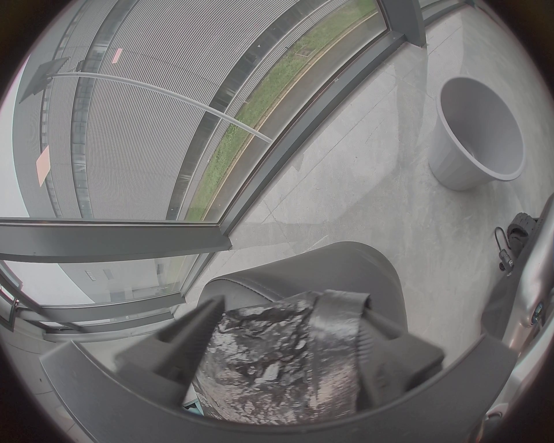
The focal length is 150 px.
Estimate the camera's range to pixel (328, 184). 50.7 centimetres
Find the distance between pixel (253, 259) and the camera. 73.0 centimetres
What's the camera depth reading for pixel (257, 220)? 71.8 centimetres
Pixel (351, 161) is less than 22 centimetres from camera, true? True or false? False
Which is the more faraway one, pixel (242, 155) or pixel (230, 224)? Pixel (230, 224)
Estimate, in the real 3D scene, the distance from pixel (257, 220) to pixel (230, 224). 17.8 centimetres
